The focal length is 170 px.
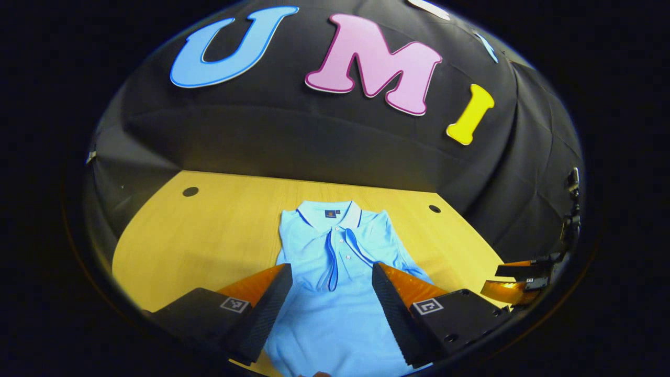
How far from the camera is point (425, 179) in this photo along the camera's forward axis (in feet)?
1.90

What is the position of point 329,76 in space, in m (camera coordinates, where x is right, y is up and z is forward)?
(-0.010, 0.295, 0.292)

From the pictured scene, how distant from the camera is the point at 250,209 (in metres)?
0.36

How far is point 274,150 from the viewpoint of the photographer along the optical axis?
43.0cm

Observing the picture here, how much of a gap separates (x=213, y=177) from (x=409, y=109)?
62.8 cm

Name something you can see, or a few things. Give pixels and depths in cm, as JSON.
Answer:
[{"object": "shirt", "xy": [335, 309], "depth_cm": 19.7}]

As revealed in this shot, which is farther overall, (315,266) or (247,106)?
(247,106)

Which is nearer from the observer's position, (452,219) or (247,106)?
(247,106)

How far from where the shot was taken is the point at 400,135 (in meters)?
0.44

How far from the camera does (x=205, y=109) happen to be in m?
0.28

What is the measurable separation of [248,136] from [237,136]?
33 mm

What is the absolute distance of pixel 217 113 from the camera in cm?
30.1

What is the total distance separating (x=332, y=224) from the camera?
1.235ft

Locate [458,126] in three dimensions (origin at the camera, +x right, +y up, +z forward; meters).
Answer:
(0.431, 0.259, 0.419)

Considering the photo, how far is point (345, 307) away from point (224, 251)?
0.775ft

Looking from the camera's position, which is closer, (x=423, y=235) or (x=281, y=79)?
(x=281, y=79)

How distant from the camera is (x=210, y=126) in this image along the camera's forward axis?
323 millimetres

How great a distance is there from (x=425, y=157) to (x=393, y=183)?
154 mm
